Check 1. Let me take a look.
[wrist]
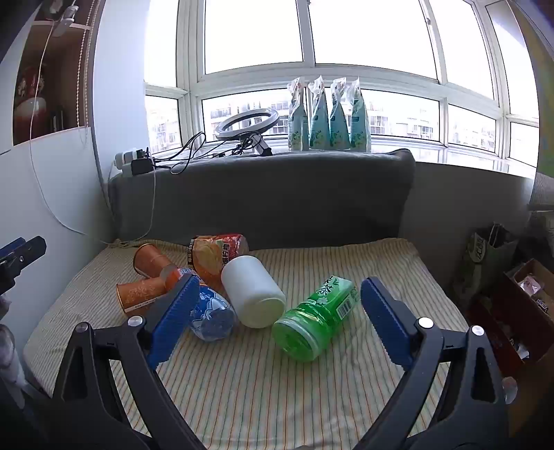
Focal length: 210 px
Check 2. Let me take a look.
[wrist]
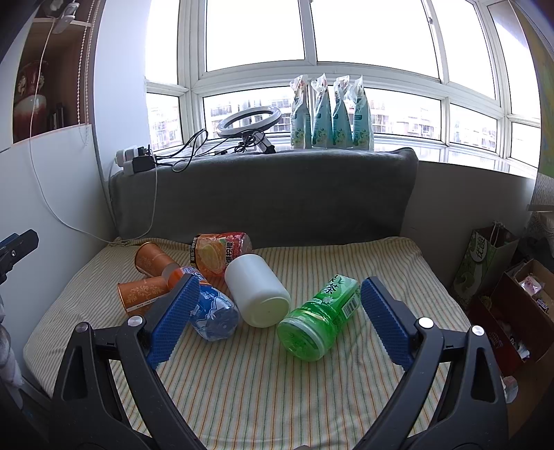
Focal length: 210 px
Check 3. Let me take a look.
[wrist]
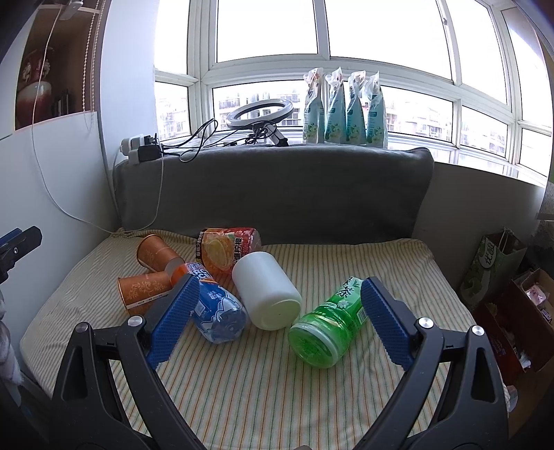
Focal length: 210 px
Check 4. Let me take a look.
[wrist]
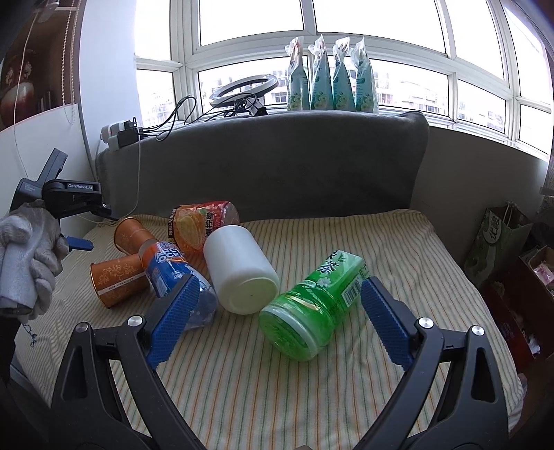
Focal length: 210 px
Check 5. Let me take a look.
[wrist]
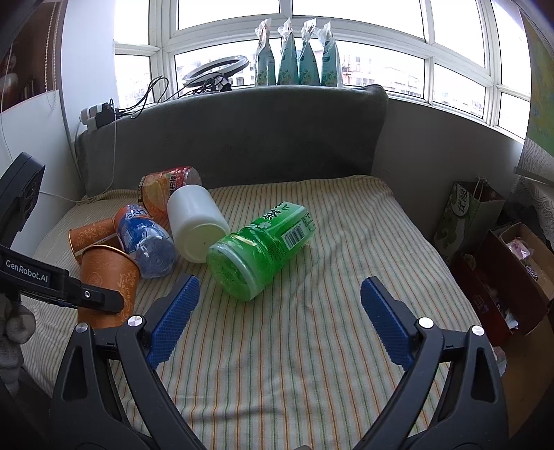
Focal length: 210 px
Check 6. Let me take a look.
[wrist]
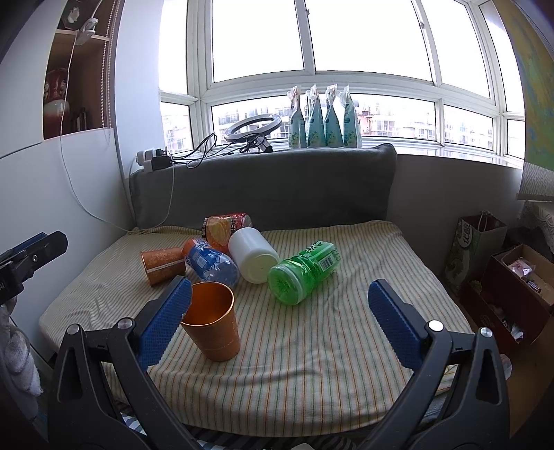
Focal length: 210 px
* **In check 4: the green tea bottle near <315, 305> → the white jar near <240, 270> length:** 3 inches
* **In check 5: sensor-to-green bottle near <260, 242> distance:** 8 inches
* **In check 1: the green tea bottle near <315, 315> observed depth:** 9 inches
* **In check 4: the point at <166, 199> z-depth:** 18 inches
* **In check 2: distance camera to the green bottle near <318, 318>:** 8 inches
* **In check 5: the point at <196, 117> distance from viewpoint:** 15 inches
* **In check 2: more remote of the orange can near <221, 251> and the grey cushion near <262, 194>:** the grey cushion
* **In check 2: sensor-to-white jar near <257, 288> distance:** 10 inches
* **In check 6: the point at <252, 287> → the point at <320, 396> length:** 9 inches
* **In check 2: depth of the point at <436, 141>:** 41 inches
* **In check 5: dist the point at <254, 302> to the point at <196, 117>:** 15 inches
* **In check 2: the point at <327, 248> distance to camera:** 17 inches
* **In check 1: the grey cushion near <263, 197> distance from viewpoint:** 19 inches
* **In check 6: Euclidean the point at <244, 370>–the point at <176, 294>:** 7 inches
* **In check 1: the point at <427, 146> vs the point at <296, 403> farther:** the point at <427, 146>
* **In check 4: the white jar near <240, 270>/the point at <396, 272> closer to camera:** the white jar near <240, 270>
